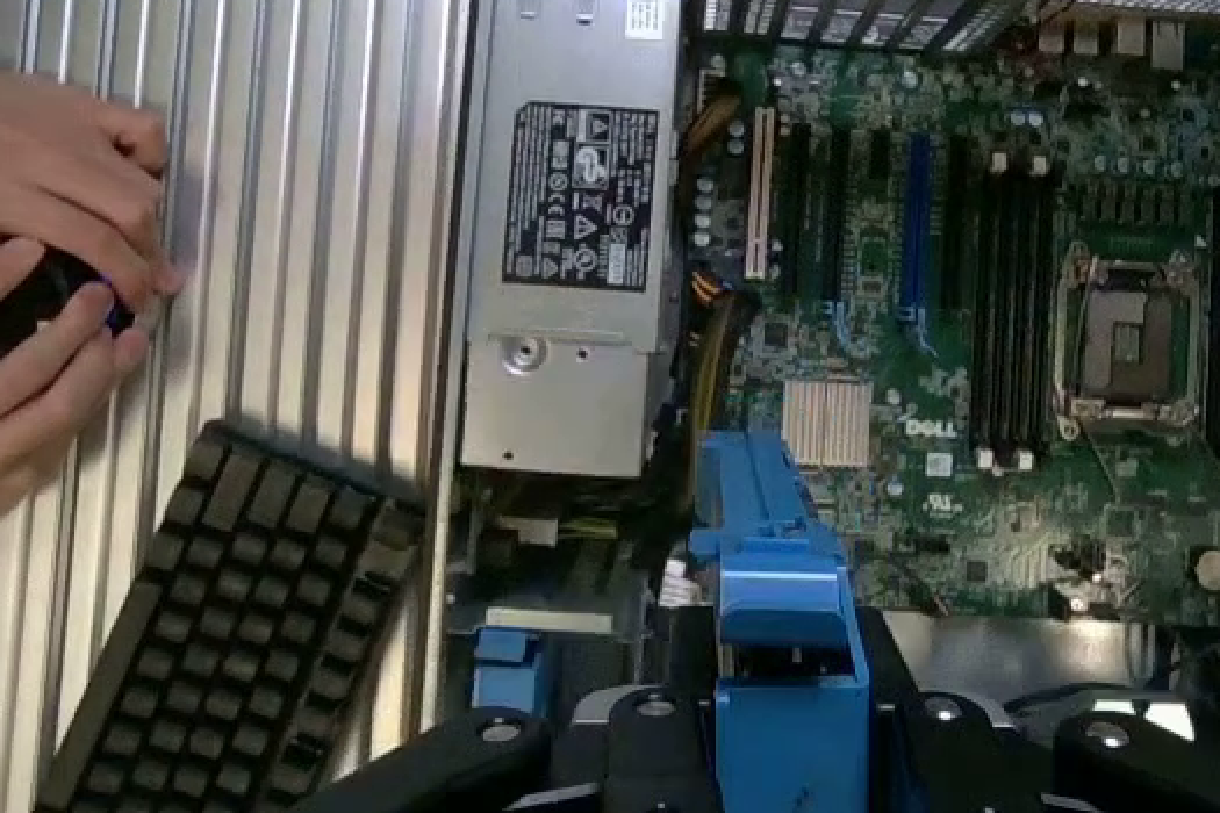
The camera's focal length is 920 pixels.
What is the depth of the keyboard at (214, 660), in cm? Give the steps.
True size ≈ 11.9 cm
Edge pixels: (118, 617), (343, 718)
Size in the image = √((343 - 118)² + (718 - 617)²) = 247 px
Depth = focal length × true size / size in the image = 920 × 11.9 / 247 = 44.3 cm
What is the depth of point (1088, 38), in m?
0.464
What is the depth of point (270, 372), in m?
0.473
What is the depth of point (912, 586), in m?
0.464
